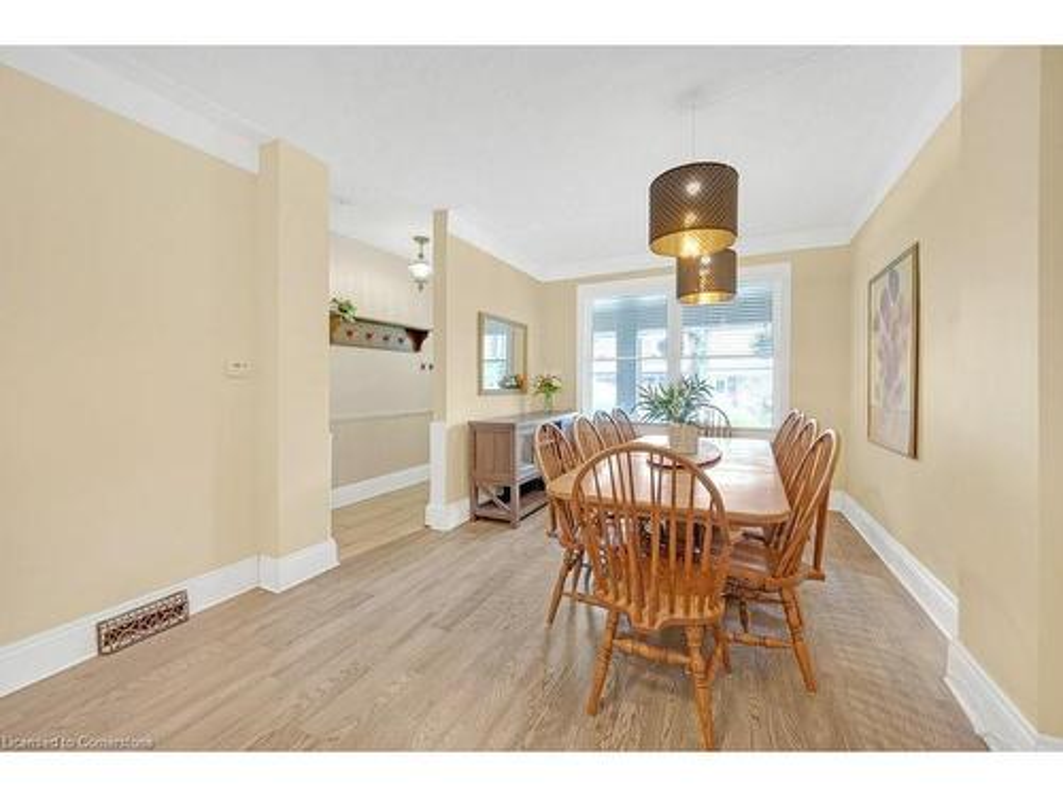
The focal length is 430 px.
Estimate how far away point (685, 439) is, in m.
2.410
